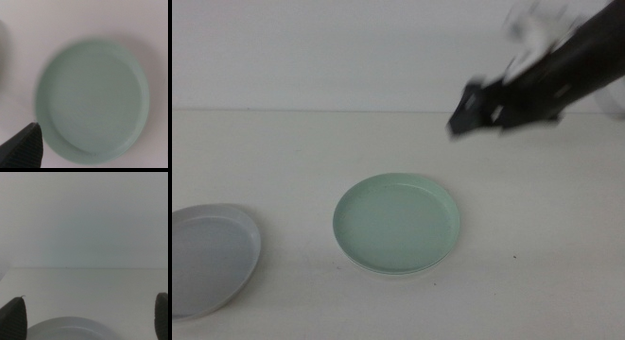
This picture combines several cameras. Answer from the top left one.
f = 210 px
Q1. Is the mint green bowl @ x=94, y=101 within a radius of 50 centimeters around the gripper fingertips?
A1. Yes.

